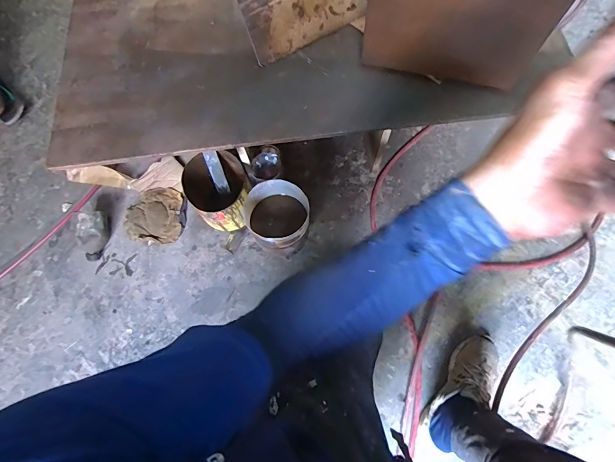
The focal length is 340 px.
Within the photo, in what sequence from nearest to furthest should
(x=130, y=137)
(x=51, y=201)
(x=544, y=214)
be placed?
1. (x=544, y=214)
2. (x=130, y=137)
3. (x=51, y=201)

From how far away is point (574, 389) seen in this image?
2.643ft

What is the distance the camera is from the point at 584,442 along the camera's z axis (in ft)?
2.530

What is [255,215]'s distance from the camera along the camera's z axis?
34.95 inches

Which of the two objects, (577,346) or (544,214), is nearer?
(544,214)

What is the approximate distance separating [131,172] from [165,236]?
0.917 ft

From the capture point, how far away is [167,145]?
1.847 ft

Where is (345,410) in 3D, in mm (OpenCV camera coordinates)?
(58, 274, 526)

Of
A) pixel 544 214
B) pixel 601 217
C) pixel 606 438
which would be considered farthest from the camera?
pixel 601 217

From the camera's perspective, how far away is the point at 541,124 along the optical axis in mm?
198

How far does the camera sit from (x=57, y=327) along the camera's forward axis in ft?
2.982

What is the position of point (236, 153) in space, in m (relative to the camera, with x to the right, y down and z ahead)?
(-0.169, -0.184, 0.817)

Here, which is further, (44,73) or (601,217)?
(44,73)

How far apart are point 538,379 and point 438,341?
244mm

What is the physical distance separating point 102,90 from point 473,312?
0.938m

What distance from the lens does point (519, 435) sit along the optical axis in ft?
1.772

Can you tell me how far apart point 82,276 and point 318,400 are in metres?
0.767

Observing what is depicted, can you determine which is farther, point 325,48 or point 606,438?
point 606,438

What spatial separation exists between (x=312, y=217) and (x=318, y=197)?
0.205 feet

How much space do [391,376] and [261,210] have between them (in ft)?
1.697

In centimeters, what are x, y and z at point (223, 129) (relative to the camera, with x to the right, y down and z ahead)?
(-13.9, -16.7, 56.8)

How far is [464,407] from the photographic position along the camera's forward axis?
26.52 inches

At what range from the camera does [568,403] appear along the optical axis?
79.9 cm
